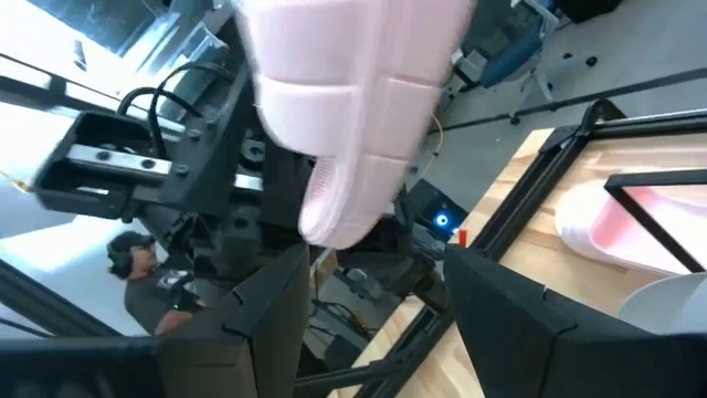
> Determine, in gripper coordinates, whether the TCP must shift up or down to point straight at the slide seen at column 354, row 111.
Up.
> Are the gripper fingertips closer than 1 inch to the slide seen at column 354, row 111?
No.
